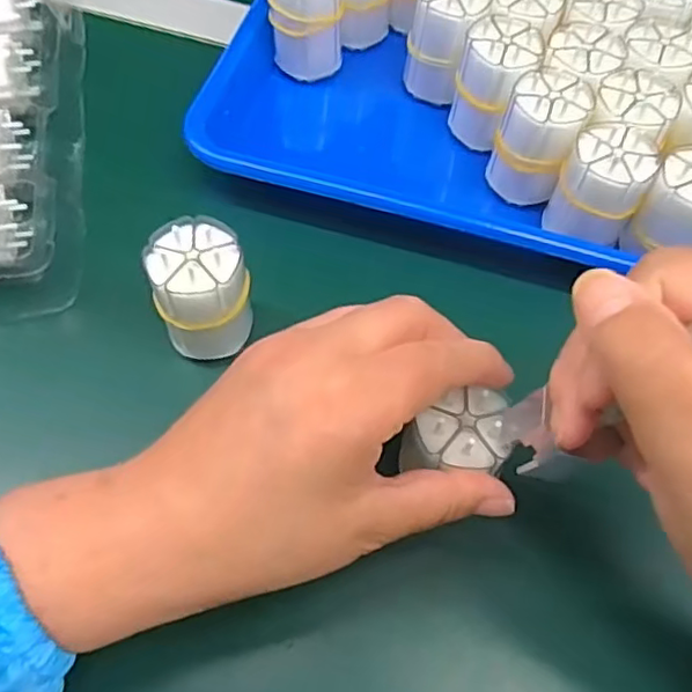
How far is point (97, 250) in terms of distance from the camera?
35.8 centimetres

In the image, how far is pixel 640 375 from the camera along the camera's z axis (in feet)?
0.540

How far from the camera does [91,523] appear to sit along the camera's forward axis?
0.684ft

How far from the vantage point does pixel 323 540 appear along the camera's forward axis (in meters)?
0.212

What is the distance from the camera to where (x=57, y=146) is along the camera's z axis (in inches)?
14.69

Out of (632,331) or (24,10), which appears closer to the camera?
(632,331)

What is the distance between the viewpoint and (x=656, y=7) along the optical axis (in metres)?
0.368

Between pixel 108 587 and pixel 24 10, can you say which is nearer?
pixel 108 587

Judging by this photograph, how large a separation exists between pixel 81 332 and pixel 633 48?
1.058 ft

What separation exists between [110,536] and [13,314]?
16.8 cm

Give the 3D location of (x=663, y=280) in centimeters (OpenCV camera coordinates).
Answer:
(8.6, -1.8, 18.3)

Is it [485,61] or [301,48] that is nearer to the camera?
[485,61]

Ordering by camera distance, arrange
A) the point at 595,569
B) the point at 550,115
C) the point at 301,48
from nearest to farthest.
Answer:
the point at 595,569 → the point at 550,115 → the point at 301,48

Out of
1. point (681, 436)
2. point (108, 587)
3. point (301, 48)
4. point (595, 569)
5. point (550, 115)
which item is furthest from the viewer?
point (301, 48)

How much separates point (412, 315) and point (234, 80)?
0.698 ft

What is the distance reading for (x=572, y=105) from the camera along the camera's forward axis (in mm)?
326

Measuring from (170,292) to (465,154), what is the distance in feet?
0.673

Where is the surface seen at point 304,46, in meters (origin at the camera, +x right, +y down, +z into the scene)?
(-0.023, -0.166, 0.390)

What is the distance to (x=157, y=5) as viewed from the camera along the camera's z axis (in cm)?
48.7

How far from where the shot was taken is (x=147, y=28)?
47.6 cm

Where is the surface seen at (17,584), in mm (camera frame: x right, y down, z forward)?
(-97, 71, 201)

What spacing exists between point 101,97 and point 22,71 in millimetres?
46

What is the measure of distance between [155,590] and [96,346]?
0.695 ft
